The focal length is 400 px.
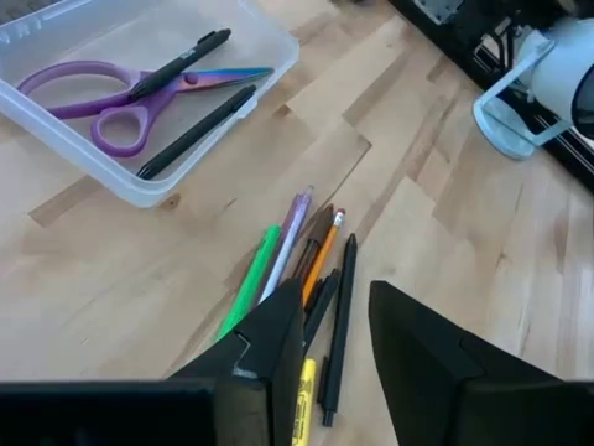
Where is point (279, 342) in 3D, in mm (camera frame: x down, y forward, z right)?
(21, 70, -3)

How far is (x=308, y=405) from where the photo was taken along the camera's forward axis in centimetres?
26.9

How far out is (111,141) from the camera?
28.9 cm

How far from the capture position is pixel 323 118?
1.337 ft

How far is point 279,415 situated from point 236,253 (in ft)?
0.777

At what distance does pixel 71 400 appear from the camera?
0.035 metres

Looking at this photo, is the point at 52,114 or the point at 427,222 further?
the point at 427,222

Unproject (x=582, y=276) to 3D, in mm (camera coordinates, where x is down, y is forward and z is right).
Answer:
(70, 509, 369)

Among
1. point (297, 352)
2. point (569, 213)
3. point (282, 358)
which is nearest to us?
point (282, 358)

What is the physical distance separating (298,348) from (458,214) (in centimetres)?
39.9

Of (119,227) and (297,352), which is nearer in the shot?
(297,352)

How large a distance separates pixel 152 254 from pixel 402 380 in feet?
0.745

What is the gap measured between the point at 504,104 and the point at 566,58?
4.56 inches

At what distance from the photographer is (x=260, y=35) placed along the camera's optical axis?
0.418 m

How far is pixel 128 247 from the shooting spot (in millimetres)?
267

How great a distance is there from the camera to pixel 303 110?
0.398 metres

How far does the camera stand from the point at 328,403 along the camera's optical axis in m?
0.274
